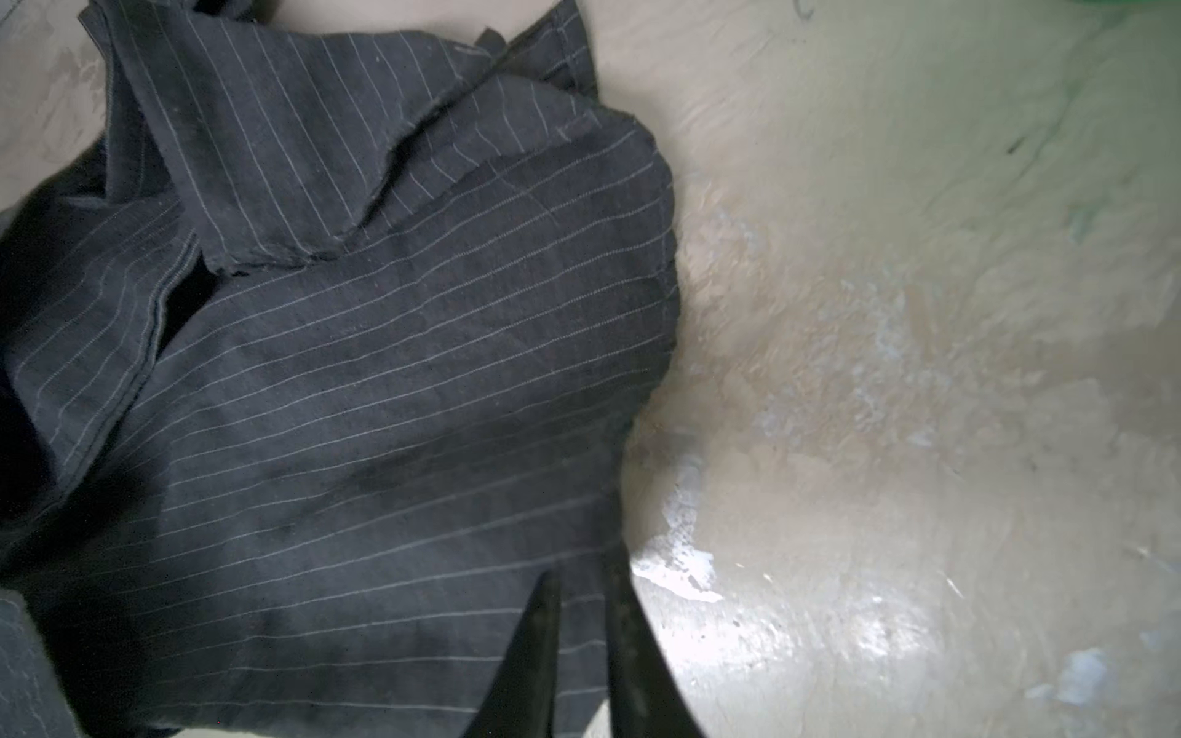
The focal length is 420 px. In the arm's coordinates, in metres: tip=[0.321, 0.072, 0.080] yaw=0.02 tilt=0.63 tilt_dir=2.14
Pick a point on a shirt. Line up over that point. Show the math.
Shirt: at (351, 383)
Going straight down, the gripper lands at: (642, 518)
Offset right in the picture ≈ -0.127 m
Offset up in the picture ≈ 0.048 m
Picture right, in the arm's axes = (cos(yaw), sin(yaw)) = (cos(0.02), sin(0.02)) = (1.000, 0.020)
Picture up, in the arm's axes = (-sin(yaw), cos(yaw)) = (-0.020, 1.000)
Move = offset right × picture right + offset up × picture up = -0.127 × (1.000, 0.020) + 0.048 × (-0.020, 1.000) = (-0.128, 0.045) m
Goal = tip + move = (0.321, 0.072) + (-0.128, 0.045) = (0.193, 0.117) m
Distance to move = √((-0.128)² + 0.045²) = 0.136 m
Already lined up (within 0.02 m)? 0.136 ≥ 0.02, so no
